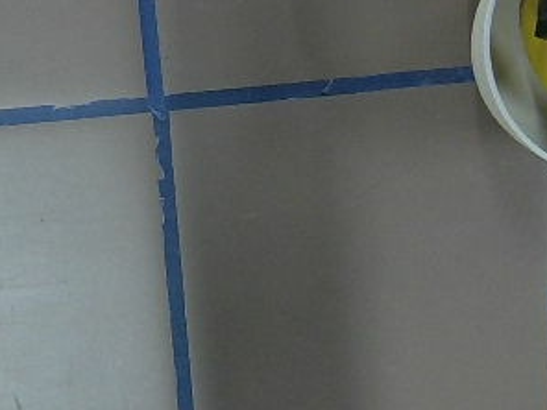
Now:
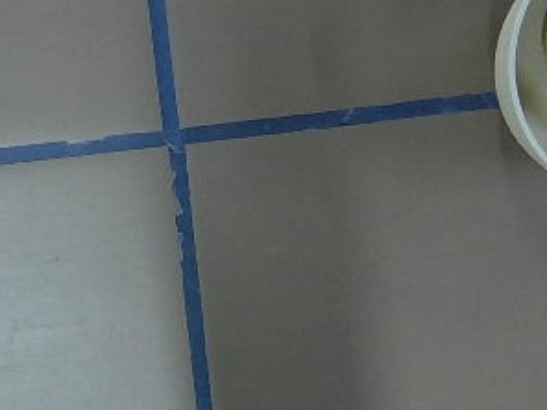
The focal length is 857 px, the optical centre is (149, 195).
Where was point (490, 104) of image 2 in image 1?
[467, 77]
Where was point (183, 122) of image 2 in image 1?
[168, 89]
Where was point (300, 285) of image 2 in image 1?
[278, 250]
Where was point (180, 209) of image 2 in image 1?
[162, 174]
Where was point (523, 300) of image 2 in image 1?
[494, 268]
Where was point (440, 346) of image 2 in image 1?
[412, 311]
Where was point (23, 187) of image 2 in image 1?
[10, 149]
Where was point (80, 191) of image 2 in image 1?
[65, 154]
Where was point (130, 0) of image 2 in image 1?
out of view
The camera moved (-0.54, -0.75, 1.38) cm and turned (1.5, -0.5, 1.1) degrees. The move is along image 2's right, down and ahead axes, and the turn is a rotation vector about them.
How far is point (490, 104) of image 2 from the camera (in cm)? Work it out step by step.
Match in image 1: (467, 77)
Lens distortion: small
Corrected for the turn = (467, 77) rotated by (-1.5, 0.5, -1.1) degrees = (472, 93)
Parallax in x = 472 − 490 = -18 px
Pixels from centre = 472 − 149 = 323 px
Depth = (focal length × move right − pixels from centre × move ahead) ÷ parallax = (857 × (-0.54) − 323 × 1.38) ÷ (-18) = (-462.78 − 445.74) ÷ (-18) = -908.52 ÷ (-18) = 50.5 cm
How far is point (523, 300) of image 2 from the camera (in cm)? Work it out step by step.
Match in image 1: (494, 268)
Lens distortion: small
Corrected for the turn = (494, 268) rotated by (-1.5, 0.5, -1.1) degrees = (505, 284)
Parallax in x = 505 − 523 = -18 px
Pixels from centre = 505 − 149 = 356 px
Depth = (focal length × move right − pixels from centre × move ahead) ÷ parallax = (857 × (-0.54) − 356 × 1.38) ÷ (-18) = (-462.78 − 491.28) ÷ (-18) = -954.06 ÷ (-18) = 53.0 cm
